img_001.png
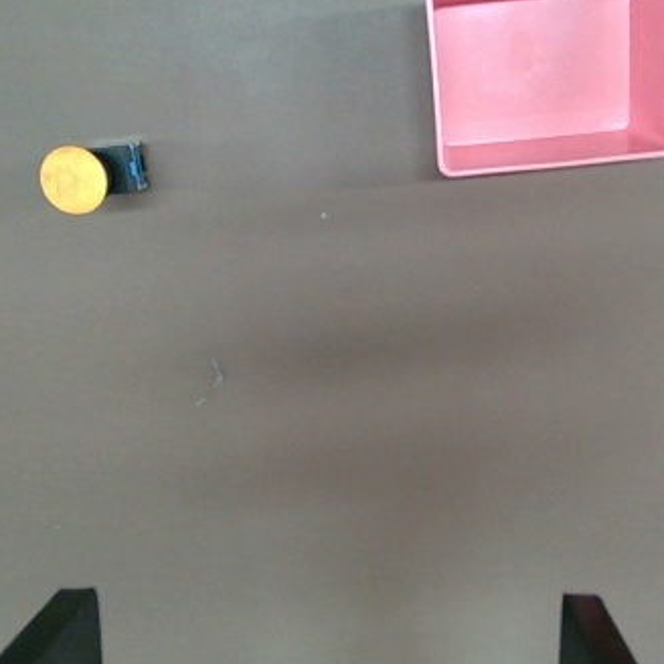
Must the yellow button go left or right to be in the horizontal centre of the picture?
right
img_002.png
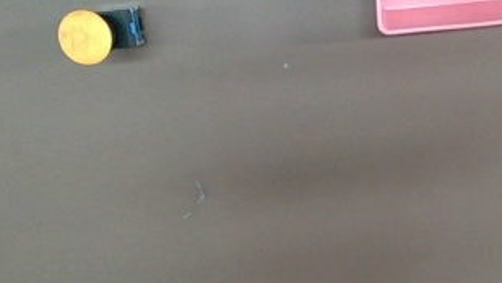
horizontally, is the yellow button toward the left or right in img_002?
left
